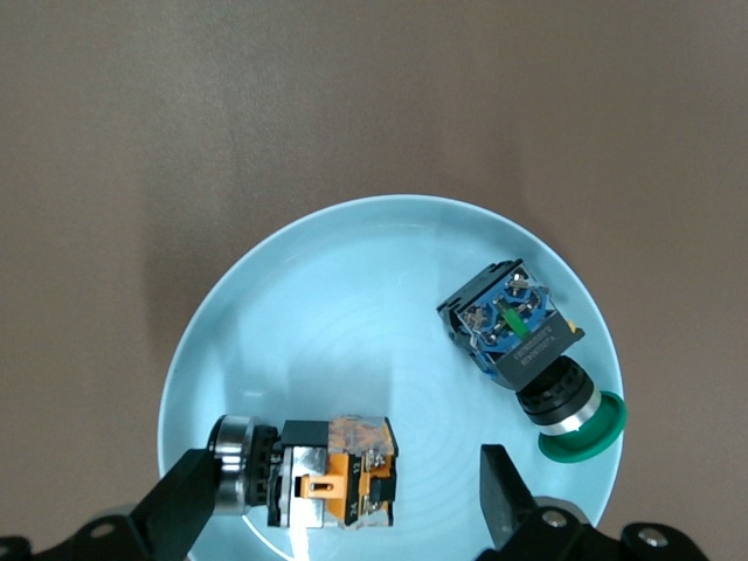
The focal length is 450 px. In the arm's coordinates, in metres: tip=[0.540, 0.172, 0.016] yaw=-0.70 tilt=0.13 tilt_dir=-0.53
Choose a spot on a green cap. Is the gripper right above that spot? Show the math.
Green cap: at (590, 434)
Going straight down, the gripper lands at: (349, 457)
Offset right in the picture: about 0.093 m
Offset up in the picture: about 0.003 m
Picture right, in the arm's axes = (cos(yaw), sin(yaw)) = (cos(-0.70), sin(-0.70)) = (0.765, -0.644)
Picture up, in the arm's axes = (-sin(yaw), cos(yaw)) = (0.644, 0.765)
Move = offset right * picture right + offset up * picture up = 0.093 * (0.765, -0.644) + 0.003 * (0.644, 0.765) = (0.073, -0.058) m
New position = tip + move = (0.540, 0.172) + (0.073, -0.058) = (0.613, 0.114) m
Length of the move = sqrt(0.073^2 + (-0.058)^2) = 0.093 m
Lined up (within 0.02 m)? 0.093 >= 0.02, so no
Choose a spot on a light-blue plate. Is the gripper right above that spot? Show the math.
Light-blue plate: at (314, 316)
Going straight down, the gripper lands at: (349, 457)
Offset right in the picture: about -0.011 m
Offset up in the picture: about 0.048 m
Picture right, in the arm's axes = (cos(yaw), sin(yaw)) = (cos(-0.70), sin(-0.70)) = (0.765, -0.644)
Picture up, in the arm's axes = (-sin(yaw), cos(yaw)) = (0.644, 0.765)
Move = offset right * picture right + offset up * picture up = -0.011 * (0.765, -0.644) + 0.048 * (0.644, 0.765) = (0.022, 0.044) m
New position = tip + move = (0.540, 0.172) + (0.022, 0.044) = (0.562, 0.216) m
Length of the move = sqrt(0.022^2 + 0.044^2) = 0.049 m
Lined up (within 0.02 m)? 0.049 >= 0.02, so no
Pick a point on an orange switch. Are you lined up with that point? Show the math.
Orange switch: at (321, 472)
Going straight down, the gripper lands at: (349, 457)
Offset right in the picture: about -0.009 m
Offset up in the picture: about 0.000 m
Picture right, in the arm's axes = (cos(yaw), sin(yaw)) = (cos(-0.70), sin(-0.70)) = (0.765, -0.644)
Picture up, in the arm's axes = (-sin(yaw), cos(yaw)) = (0.644, 0.765)
Move = offset right * picture right + offset up * picture up = -0.009 * (0.765, -0.644) + 0.000 * (0.644, 0.765) = (-0.007, 0.006) m
New position = tip + move = (0.540, 0.172) + (-0.007, 0.006) = (0.533, 0.178) m
Length of the move = sqrt((-0.007)^2 + 0.006^2) = 0.009 m
Lined up (within 0.02 m)? 0.009 < 0.02, so yes
